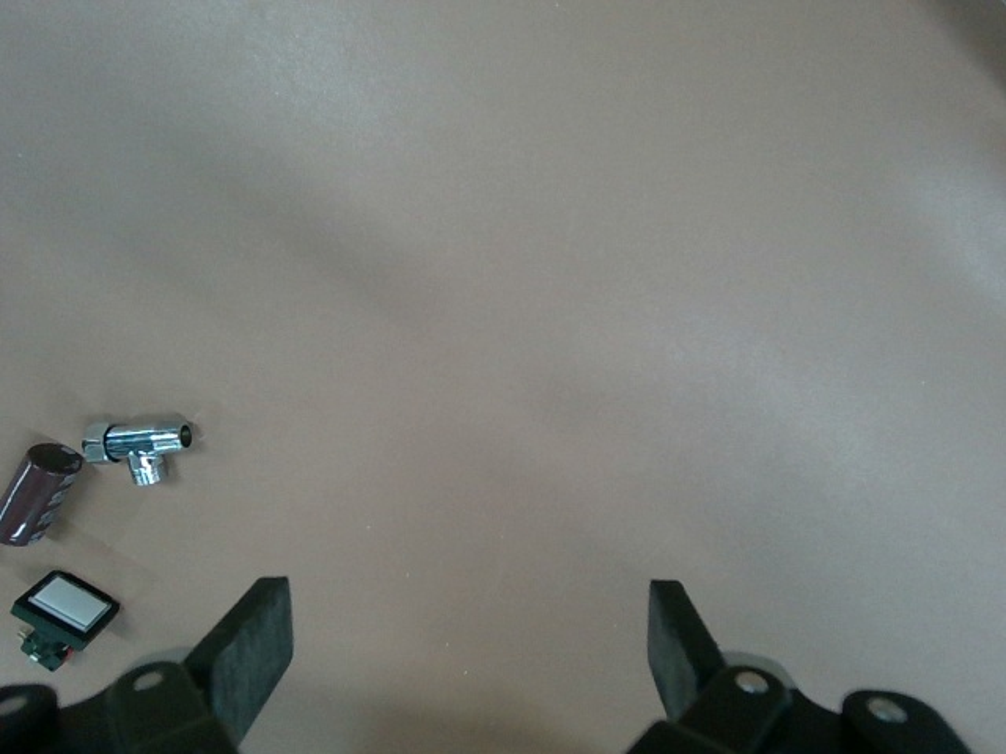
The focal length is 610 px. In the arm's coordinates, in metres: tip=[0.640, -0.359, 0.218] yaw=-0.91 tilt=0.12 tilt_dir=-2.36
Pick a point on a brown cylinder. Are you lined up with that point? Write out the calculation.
Brown cylinder: at (38, 494)
Going straight down, the gripper lands at: (486, 410)
Error right in the picture ≈ -0.275 m
Error up in the picture ≈ -0.043 m
Picture right, in the arm's axes = (cos(yaw), sin(yaw)) = (cos(-0.91), sin(-0.91)) = (0.614, -0.790)
Picture up, in the arm's axes = (-sin(yaw), cos(yaw)) = (0.790, 0.614)
Move = error right * picture right + error up * picture up = -0.275 * (0.614, -0.790) + (-0.043) * (0.790, 0.614) = (-0.203, 0.191) m
Goal = tip + move = (0.640, -0.359) + (-0.203, 0.191) = (0.437, -0.168) m
Length of the move = sqrt((-0.203)^2 + 0.191^2) = 0.279 m
Lined up (within 0.02 m)? 0.279 >= 0.02, so no
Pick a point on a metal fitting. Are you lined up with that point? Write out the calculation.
Metal fitting: at (143, 443)
Going straight down, the gripper lands at: (486, 410)
Error right in the picture ≈ -0.208 m
Error up in the picture ≈ -0.013 m
Picture right, in the arm's axes = (cos(yaw), sin(yaw)) = (cos(-0.91), sin(-0.91)) = (0.614, -0.790)
Picture up, in the arm's axes = (-sin(yaw), cos(yaw)) = (0.790, 0.614)
Move = error right * picture right + error up * picture up = -0.208 * (0.614, -0.790) + (-0.013) * (0.790, 0.614) = (-0.138, 0.156) m
Goal = tip + move = (0.640, -0.359) + (-0.138, 0.156) = (0.502, -0.203) m
Length of the move = sqrt((-0.138)^2 + 0.156^2) = 0.208 m
Lined up (within 0.02 m)? 0.208 >= 0.02, so no
